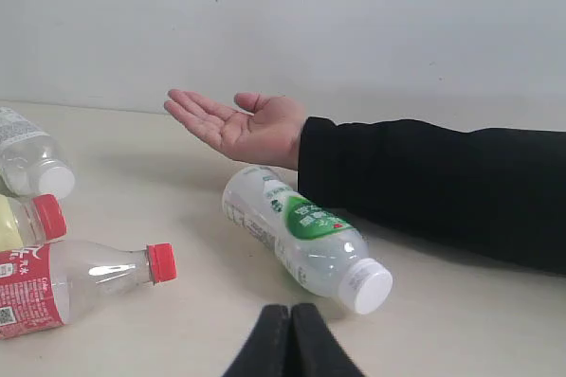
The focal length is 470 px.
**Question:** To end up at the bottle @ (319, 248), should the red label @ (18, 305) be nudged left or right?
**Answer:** right

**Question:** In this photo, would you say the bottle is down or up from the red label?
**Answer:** up

